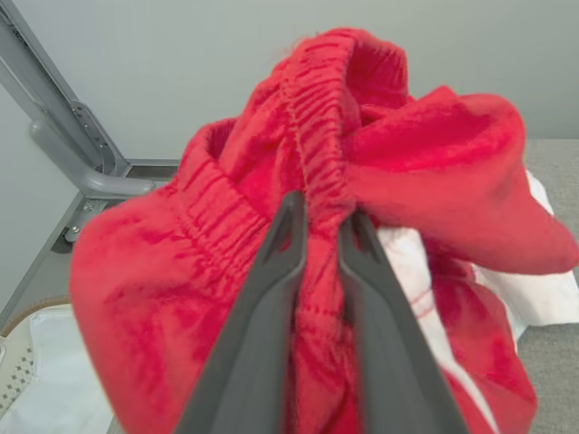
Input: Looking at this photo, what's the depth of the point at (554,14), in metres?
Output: 0.457 metres
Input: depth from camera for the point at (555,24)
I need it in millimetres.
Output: 466 millimetres
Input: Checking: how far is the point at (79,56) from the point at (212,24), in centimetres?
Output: 26.9 centimetres
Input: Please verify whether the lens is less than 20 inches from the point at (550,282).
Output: yes
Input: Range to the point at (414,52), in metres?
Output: 0.540 metres
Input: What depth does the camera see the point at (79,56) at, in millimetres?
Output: 679 millimetres
